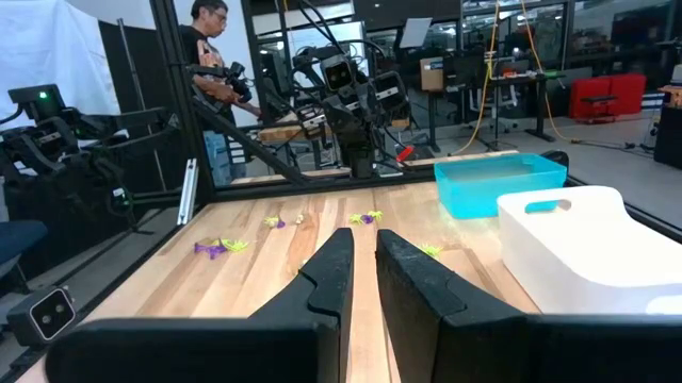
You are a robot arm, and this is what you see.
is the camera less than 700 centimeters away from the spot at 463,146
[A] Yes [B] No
A
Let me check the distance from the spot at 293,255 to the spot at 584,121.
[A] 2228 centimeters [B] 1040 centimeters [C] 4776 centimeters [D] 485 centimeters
D
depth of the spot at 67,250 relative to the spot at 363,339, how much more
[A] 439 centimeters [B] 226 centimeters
B
